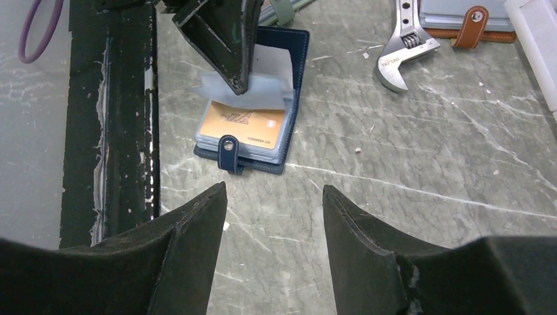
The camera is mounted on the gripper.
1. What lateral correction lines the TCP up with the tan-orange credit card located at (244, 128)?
Left: 3.7 centimetres.
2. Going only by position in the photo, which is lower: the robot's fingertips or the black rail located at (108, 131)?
The robot's fingertips.
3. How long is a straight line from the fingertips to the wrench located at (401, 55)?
23.4 centimetres.
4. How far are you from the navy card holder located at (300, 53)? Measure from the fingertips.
21.8 centimetres.
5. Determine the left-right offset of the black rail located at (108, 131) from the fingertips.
Left: 21.2 centimetres.
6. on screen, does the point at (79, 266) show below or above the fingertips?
Below.
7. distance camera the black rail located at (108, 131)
35.1 centimetres.
